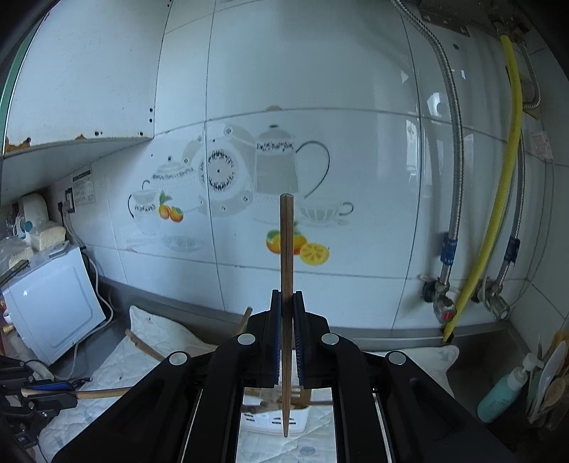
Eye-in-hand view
the point at (157,123) z distance from camera (centimetres): 32.2
larger camera distance the point at (309,279) or the point at (354,183): point at (309,279)
the point at (256,135) distance from viewpoint (centimetres): 29.6
further back: the point at (100,249) or the point at (428,97): point at (100,249)
